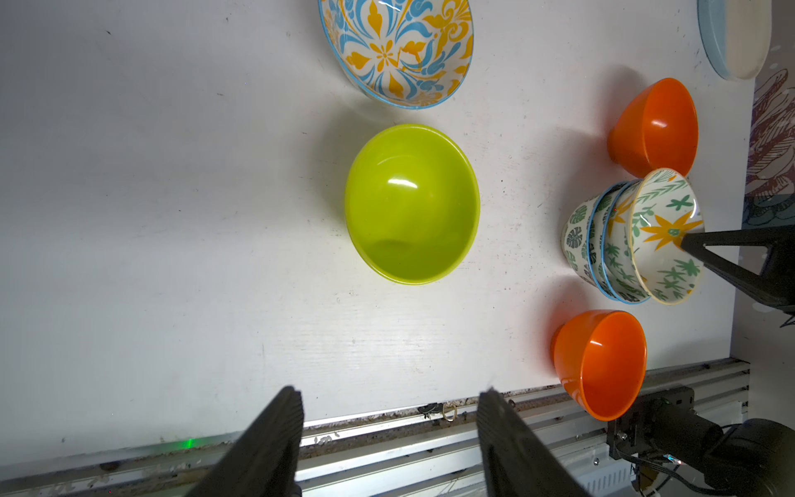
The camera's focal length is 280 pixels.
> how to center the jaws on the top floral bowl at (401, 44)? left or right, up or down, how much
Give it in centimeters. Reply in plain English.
Move 0.8cm right and 12.5cm up.
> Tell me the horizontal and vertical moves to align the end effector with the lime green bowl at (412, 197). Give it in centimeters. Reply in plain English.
Slide 1.7cm right and 0.9cm up.
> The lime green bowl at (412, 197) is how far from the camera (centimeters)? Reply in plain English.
25.3cm.
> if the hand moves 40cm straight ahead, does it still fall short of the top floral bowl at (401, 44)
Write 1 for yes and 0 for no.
0
